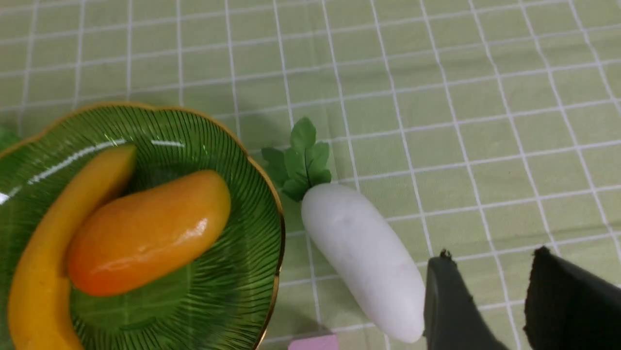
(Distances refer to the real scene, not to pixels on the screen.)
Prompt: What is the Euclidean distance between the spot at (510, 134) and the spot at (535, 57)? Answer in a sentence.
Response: The distance separating the spot at (510, 134) and the spot at (535, 57) is roughly 8.4 centimeters.

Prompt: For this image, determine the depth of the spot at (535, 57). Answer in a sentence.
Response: The estimated depth of the spot at (535, 57) from the camera is 40.0 centimeters.

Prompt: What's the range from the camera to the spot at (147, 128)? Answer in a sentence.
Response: The spot at (147, 128) is at a depth of 35.3 centimeters.

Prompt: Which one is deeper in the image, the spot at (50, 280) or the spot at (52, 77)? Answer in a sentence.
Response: Of the spot at (52, 77) and the spot at (50, 280), the one farther from the camera is the spot at (52, 77).

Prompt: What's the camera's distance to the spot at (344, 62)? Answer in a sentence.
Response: The spot at (344, 62) lies at roughly 40.4 centimeters from the camera.

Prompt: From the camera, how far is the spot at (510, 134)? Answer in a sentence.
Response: The spot at (510, 134) is at a depth of 37.5 centimeters.

